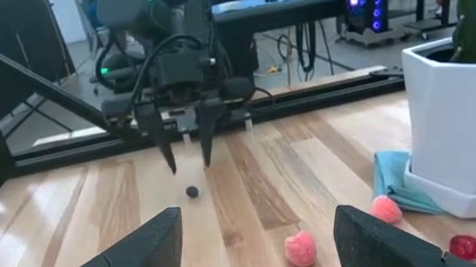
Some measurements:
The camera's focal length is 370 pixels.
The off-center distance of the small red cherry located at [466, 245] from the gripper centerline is 0.182 meters to the right.
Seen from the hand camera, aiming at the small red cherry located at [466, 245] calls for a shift down.
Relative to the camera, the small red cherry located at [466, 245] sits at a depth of 0.292 meters.
